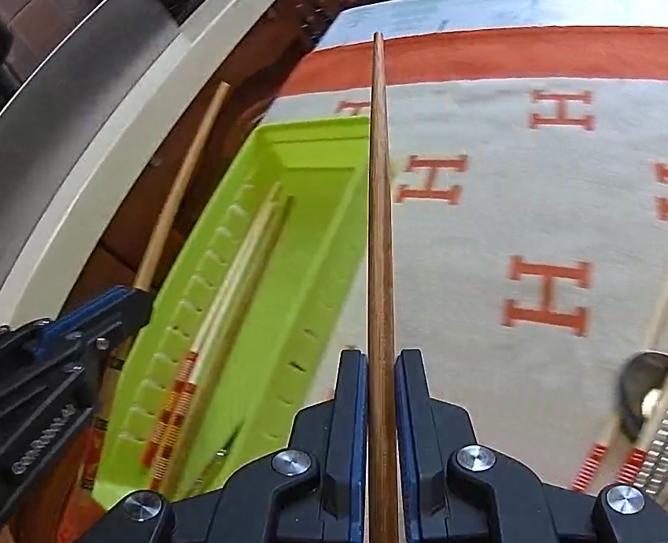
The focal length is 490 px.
sensor-to-point at (x=429, y=112) distance: 360 millimetres
sensor-to-point at (x=485, y=337) distance: 246 millimetres
sensor-to-point at (x=274, y=399) distance: 247 millimetres
